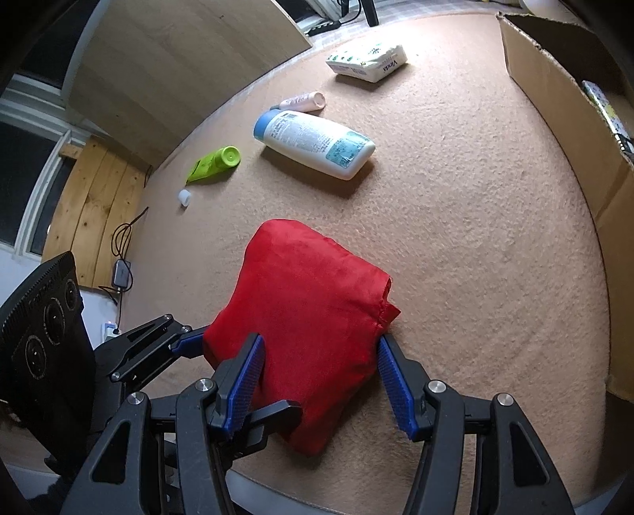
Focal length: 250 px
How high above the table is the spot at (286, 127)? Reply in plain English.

It's 28 mm up.

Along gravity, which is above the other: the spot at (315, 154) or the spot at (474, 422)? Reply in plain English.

It's the spot at (474, 422).

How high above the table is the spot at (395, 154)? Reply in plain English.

Its height is 0 mm.

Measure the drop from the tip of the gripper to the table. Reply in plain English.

The drop is 25 mm.

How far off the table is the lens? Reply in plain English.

It's 139 mm up.

